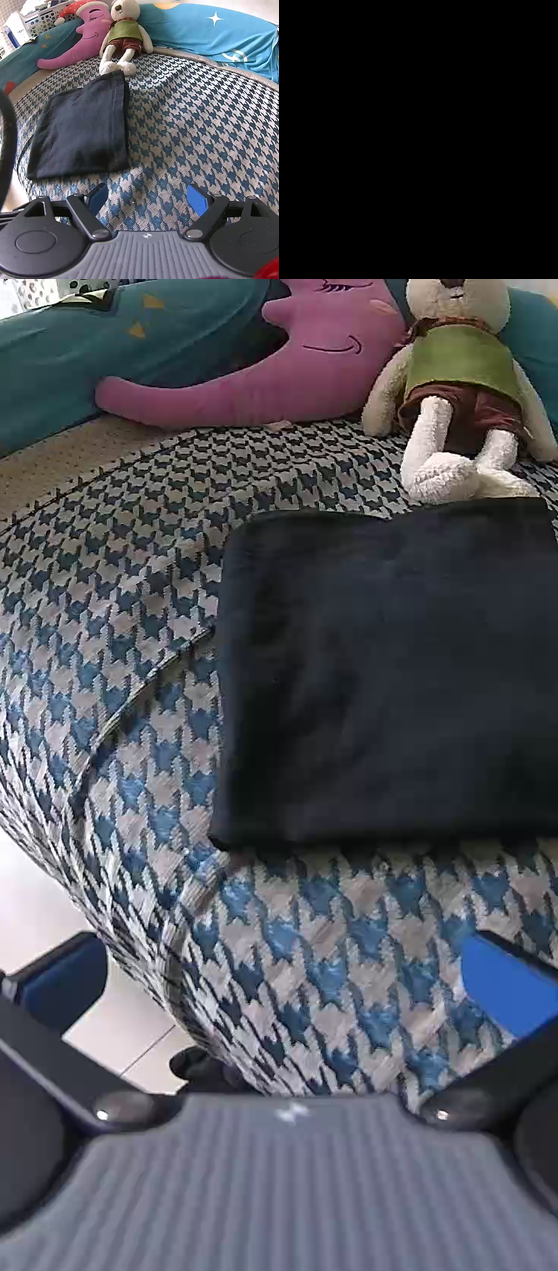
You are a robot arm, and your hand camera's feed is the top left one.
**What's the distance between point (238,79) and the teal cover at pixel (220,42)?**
0.127 m

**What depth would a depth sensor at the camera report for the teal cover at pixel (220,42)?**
0.335 m

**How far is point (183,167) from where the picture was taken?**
0.206 m

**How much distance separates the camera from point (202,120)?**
0.250 m

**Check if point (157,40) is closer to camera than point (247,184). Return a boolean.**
false

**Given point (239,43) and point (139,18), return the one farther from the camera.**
point (139,18)

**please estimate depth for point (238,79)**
0.308 m

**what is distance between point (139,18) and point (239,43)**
0.341 m

